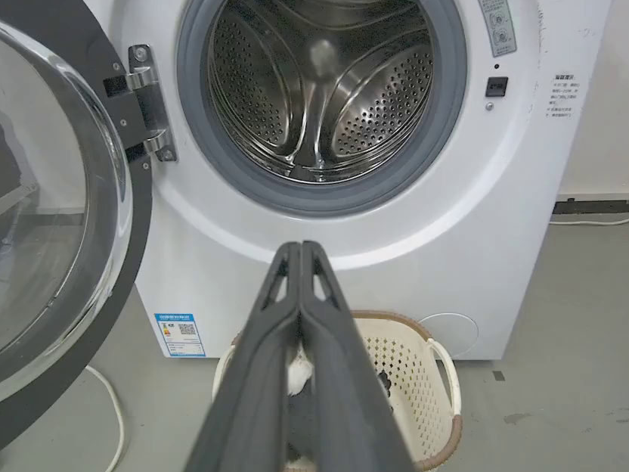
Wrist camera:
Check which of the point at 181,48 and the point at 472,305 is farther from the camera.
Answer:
point at 472,305
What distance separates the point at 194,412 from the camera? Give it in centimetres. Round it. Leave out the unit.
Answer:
61
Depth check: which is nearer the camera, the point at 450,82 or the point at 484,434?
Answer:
point at 450,82
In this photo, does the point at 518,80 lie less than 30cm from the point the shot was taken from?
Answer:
Nope.
